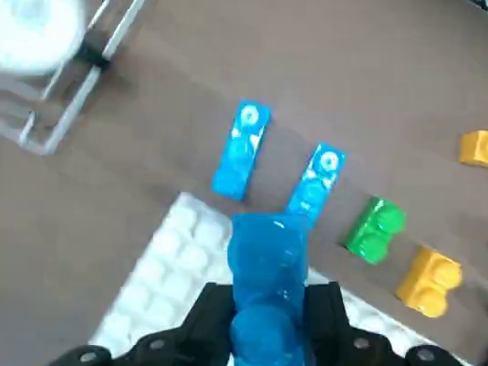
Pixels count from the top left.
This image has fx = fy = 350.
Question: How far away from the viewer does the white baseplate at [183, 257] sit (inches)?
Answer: 13.8 in

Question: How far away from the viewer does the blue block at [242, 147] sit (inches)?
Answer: 13.1 in

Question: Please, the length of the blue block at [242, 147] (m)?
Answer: 0.093 m

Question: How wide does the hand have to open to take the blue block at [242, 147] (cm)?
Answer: 3.0 cm

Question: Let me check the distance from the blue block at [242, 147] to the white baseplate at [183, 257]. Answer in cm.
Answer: 12.5 cm

